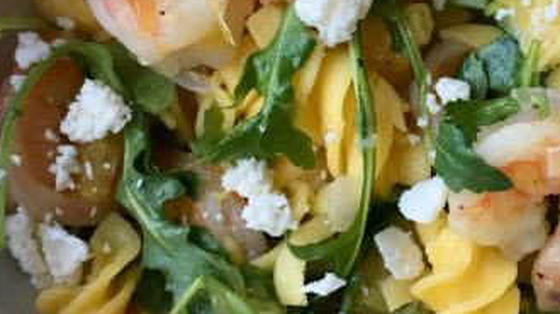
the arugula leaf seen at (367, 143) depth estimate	36.2 cm.
